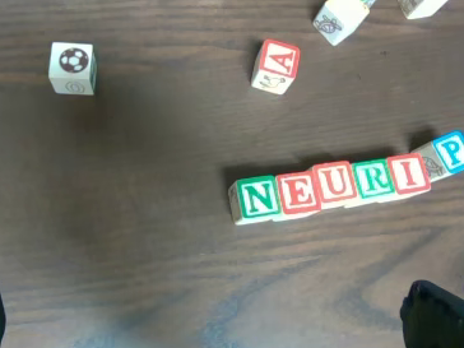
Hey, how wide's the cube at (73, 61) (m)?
0.033m.
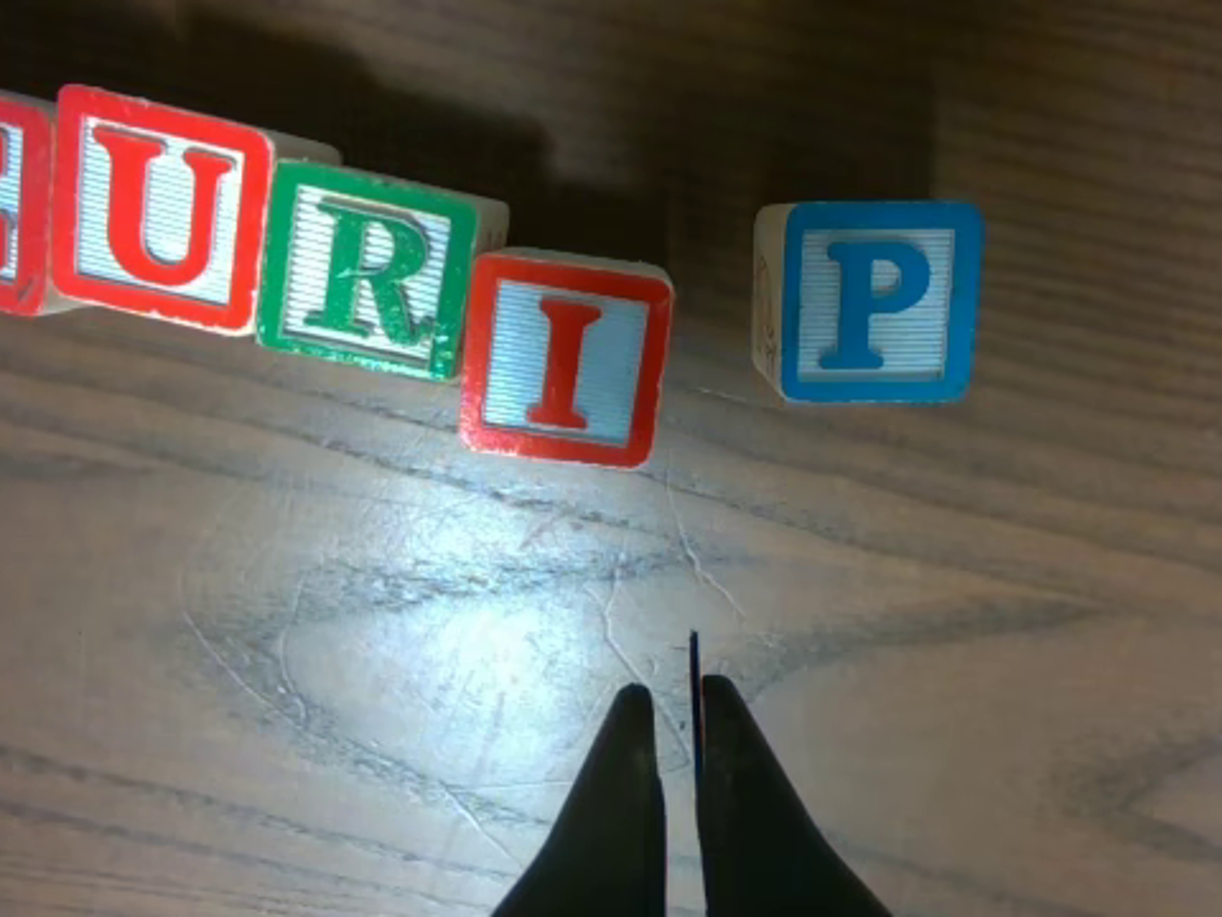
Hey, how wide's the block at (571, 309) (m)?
0.029m.
